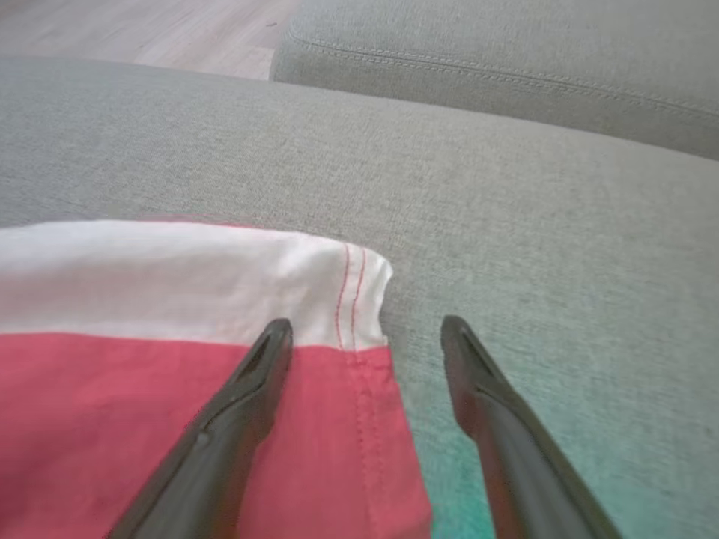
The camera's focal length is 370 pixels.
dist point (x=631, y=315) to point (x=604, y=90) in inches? 10.8
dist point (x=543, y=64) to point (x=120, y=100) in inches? 13.4
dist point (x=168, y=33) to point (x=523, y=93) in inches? 52.7
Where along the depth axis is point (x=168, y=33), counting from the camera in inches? 49.0
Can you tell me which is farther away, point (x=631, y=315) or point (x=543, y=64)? point (x=543, y=64)
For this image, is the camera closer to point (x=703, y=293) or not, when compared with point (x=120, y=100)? yes
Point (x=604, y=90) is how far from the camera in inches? 12.7
